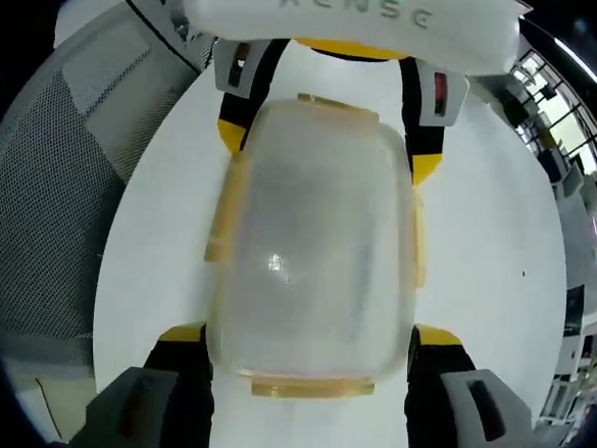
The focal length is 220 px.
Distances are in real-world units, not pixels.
1. Can you measure point column 201, row 286 to point column 438, row 202? Reply in plain English.
From point column 201, row 286 to point column 438, row 202 it is 25.9 centimeters.
2. What depth would a depth sensor at the camera report for point column 432, row 167? Reply in plain English.
The image puts point column 432, row 167 at a depth of 11.4 centimeters.
3. How far from the camera would you say point column 201, row 286 is? Reply in plain English.
Point column 201, row 286 is at a depth of 15.4 centimeters.
4. Distance from point column 255, row 64 to point column 432, row 167? Reply in plain English.
The real-world distance between point column 432, row 167 and point column 255, row 64 is approximately 11.6 centimeters.
